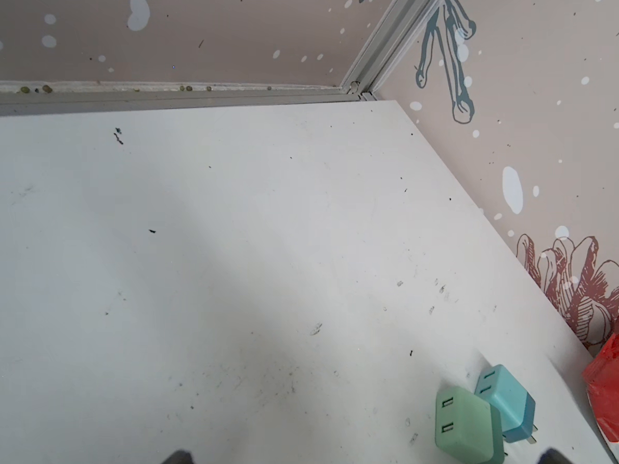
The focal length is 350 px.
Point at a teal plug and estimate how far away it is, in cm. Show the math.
Pixel: (466, 420)
Endpoints: (435, 427), (501, 427)
Span in the image = 501 - 435 = 66 px
Actual span: about 5.1 cm
Distance from the camera = focal length * actual span / span in the image = 350 * 5.1 / 66 = 27.0 cm
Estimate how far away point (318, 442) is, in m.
0.203
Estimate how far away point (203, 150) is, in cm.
25.8
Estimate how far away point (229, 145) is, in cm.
27.6
